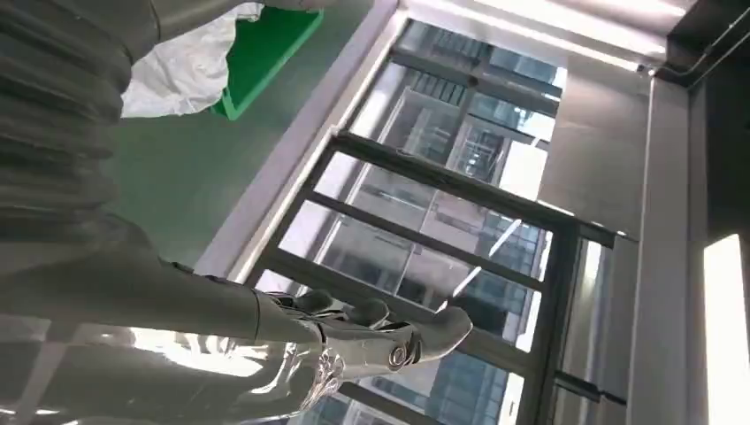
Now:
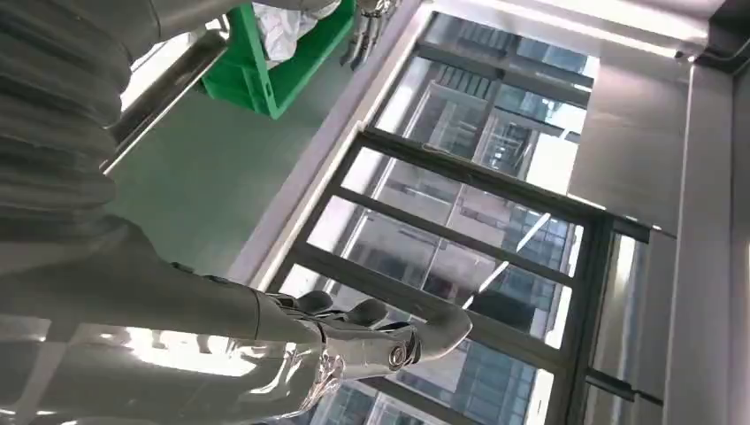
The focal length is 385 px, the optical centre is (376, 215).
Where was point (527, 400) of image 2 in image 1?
[499, 403]
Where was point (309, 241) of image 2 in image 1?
[281, 246]
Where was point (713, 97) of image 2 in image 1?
[671, 110]
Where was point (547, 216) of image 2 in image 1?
[519, 222]
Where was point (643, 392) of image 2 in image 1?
[608, 393]
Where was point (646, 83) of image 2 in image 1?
[610, 95]
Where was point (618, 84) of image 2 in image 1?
[585, 95]
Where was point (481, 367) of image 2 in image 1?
[455, 372]
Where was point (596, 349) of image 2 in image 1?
[565, 351]
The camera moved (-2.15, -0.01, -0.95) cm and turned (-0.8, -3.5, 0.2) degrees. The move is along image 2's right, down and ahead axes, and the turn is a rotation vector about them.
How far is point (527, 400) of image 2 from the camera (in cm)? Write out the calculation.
Match in image 1: (499, 403)
Lens distortion: small
Without the rotation = (499, 403) rotated by (0.8, 3.5, -0.2) degrees = (525, 400)
Shift in x = 525 - 527 = -2 px, too small to triangulate
Depth by eye ≈ 249.2 cm
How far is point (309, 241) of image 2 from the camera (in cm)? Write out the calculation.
Match in image 1: (281, 246)
Lens distortion: small
Without the rotation = (281, 246) rotated by (0.8, 3.5, -0.2) degrees = (306, 241)
Shift in x = 306 - 309 = -3 px, too small to triangulate
Depth by eye ≈ 296.3 cm
